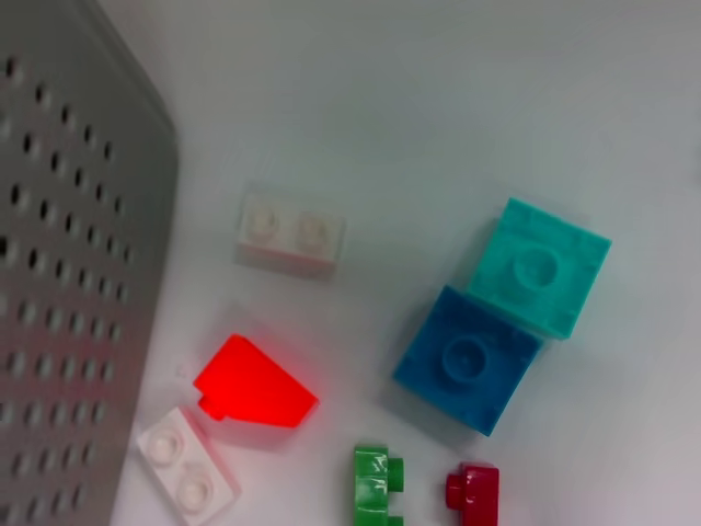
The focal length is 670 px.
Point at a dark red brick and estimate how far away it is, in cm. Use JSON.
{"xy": [473, 489], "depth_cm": 18.5}
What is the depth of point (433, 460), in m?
0.20
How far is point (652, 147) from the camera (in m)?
0.21
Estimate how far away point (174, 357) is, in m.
0.21
